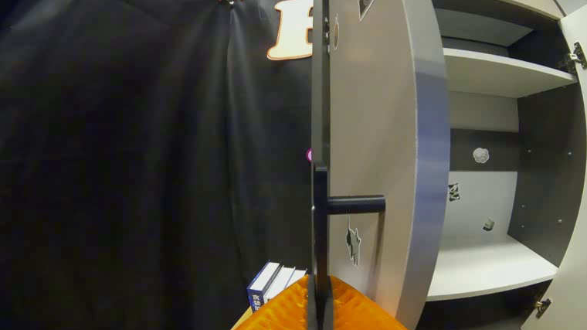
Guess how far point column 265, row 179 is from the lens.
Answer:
Depth: 828 mm.
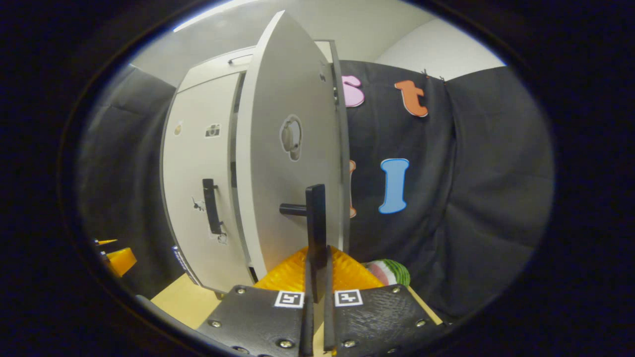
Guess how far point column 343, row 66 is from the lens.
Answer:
Depth: 323 mm.
